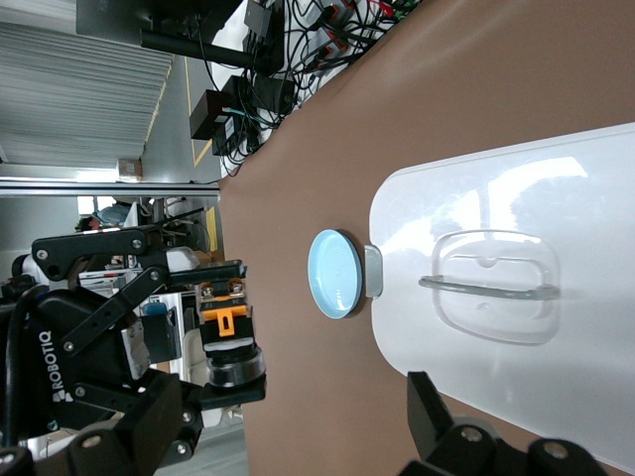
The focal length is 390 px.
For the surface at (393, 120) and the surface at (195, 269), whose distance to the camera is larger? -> surface at (393, 120)
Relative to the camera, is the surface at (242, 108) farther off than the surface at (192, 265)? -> yes
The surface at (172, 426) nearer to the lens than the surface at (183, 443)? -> yes
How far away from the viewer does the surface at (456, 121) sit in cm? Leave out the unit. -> 53.7
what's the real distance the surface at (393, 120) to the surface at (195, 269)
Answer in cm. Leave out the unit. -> 52.4
